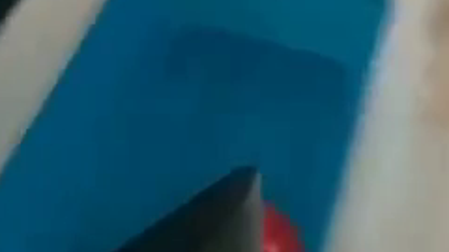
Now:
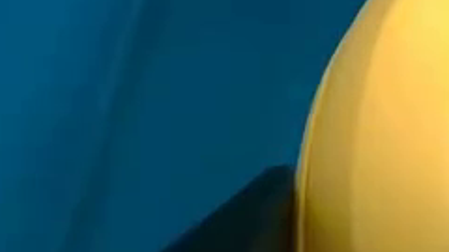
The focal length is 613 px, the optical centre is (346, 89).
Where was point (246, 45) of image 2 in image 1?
[222, 78]
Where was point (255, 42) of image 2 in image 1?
[227, 76]
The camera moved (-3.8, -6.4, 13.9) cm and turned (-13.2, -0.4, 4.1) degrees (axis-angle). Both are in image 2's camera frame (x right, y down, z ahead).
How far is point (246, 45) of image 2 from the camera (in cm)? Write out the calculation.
Match in image 1: (222, 78)
Lens distortion: small
Corrected for the turn = (222, 78) rotated by (13.2, 0.4, -4.1) degrees = (217, -57)
Disparity in y = -57 - 45 = -102 px
Pixels from centre = -57 - 89 = -146 px
Depth = (focal length * move down - pixels from centre * move ahead) / disparity = (613 * (-6.4) - (-146) * 13.9) / (-102) = (-3923.2 - (-2029.4)) / (-102) = -1893.8 / (-102) = 18.6 cm
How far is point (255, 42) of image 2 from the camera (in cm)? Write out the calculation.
Match in image 1: (227, 76)
Lens distortion: small
Corrected for the turn = (227, 76) rotated by (13.2, 0.4, -4.1) degrees = (222, -60)
Disparity in y = -60 - 42 = -102 px
Pixels from centre = -60 - 89 = -149 px
Depth = (focal length * move down - pixels from centre * move ahead) / disparity = (613 * (-6.4) - (-149) * 13.9) / (-102) = (-3923.2 - (-2071.1)) / (-102) = -1852.1 / (-102) = 18.2 cm
